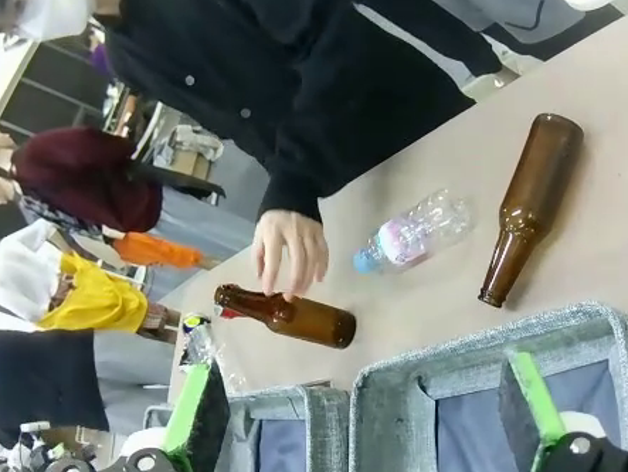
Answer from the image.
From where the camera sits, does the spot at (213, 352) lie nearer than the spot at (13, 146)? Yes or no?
yes

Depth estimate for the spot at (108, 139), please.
2.033 m

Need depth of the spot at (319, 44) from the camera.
0.665 m

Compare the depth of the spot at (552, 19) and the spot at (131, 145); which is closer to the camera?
the spot at (552, 19)

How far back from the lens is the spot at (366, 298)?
0.687 m

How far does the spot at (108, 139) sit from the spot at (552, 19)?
1.744 m

